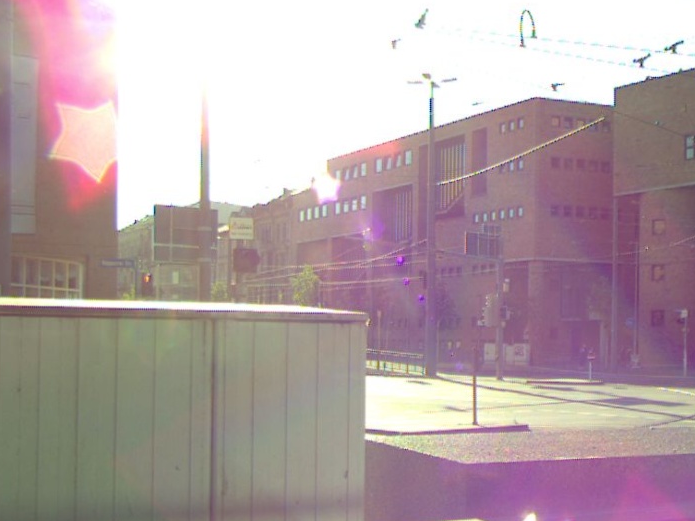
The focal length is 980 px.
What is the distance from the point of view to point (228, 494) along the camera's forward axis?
976 cm

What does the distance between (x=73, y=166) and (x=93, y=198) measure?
96cm

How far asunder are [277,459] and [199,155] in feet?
72.0

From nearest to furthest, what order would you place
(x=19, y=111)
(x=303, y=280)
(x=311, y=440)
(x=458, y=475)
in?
(x=458, y=475) → (x=311, y=440) → (x=19, y=111) → (x=303, y=280)

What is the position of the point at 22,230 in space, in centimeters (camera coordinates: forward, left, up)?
(2760, 868, 73)

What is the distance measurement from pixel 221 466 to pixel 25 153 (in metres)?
13.5

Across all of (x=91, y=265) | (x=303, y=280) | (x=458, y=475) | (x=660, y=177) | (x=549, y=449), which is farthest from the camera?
(x=660, y=177)

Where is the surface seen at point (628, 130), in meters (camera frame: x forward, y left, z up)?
(75.19, -21.77, 9.64)

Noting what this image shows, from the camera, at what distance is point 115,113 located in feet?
94.3

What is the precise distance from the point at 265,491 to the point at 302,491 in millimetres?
414

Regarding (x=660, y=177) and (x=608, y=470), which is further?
(x=660, y=177)

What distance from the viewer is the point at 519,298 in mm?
77861

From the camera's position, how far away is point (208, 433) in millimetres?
15466

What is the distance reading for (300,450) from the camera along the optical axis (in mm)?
13411

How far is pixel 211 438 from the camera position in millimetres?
14511

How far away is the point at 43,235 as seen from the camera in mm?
27778

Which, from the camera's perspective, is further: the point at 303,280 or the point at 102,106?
the point at 303,280

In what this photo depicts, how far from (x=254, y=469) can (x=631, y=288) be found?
5994 centimetres

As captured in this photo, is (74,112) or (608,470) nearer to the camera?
(608,470)

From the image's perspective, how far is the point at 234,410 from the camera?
23095 millimetres

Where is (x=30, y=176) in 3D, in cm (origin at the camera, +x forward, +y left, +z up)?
(2780, 849, 213)

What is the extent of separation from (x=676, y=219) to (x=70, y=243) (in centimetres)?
5438

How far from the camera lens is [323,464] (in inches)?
465
